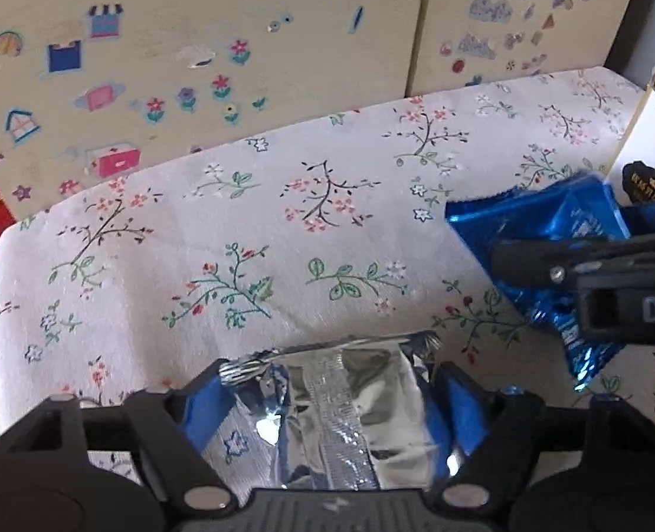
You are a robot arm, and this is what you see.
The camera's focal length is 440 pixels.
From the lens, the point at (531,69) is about 12.5 inches away.
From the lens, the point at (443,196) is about 8.9 inches away.
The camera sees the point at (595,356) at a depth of 5.1 inches.
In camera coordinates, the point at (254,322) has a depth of 6.9 inches.
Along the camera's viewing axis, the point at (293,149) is 9.7 inches out.
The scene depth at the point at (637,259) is 3.7 inches.
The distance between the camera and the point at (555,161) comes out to 9.8 inches.
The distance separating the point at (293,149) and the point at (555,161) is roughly 6.5 inches.
